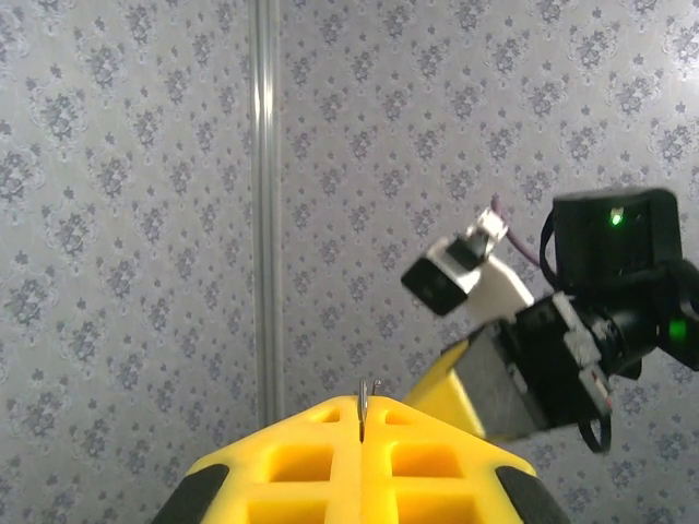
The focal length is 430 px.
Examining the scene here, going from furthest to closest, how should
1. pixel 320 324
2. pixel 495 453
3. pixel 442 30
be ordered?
1. pixel 320 324
2. pixel 442 30
3. pixel 495 453

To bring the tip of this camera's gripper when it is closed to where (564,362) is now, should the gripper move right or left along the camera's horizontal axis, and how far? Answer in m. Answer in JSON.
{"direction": "right", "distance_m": 0.108}

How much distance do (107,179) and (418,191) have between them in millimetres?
462

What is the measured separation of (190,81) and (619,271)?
0.616 m

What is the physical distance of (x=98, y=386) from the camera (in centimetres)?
53.5

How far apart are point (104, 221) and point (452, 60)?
1.818 feet

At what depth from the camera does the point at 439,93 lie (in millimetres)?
687

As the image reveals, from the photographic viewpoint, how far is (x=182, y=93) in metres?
0.622

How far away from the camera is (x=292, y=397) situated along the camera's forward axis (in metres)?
0.897

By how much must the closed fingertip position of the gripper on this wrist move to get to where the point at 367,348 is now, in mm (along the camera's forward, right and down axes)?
(724, 23, 129)

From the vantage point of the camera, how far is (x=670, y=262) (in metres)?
0.273

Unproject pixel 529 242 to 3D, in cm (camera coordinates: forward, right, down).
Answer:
(68.0, 27.8, -3.2)

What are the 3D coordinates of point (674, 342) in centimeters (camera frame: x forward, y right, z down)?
(27.4, 20.7, 5.1)

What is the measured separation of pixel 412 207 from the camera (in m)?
0.738

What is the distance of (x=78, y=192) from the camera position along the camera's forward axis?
1.599 ft

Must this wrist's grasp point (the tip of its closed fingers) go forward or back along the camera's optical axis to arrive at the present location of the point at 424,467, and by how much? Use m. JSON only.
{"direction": "back", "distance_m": 0.020}

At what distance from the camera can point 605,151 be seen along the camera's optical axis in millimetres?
620

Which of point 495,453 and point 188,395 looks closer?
point 495,453

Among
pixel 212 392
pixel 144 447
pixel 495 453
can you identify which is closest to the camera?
pixel 495 453

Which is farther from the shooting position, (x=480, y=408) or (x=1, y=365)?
(x=1, y=365)

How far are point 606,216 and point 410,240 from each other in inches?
19.21

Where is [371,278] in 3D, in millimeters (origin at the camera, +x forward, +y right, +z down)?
(787, 31, 30)

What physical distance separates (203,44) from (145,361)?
0.482m

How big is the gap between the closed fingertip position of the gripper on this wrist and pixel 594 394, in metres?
0.173

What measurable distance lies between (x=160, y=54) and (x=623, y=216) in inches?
23.33

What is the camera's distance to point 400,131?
2.365 feet

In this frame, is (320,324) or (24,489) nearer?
(24,489)
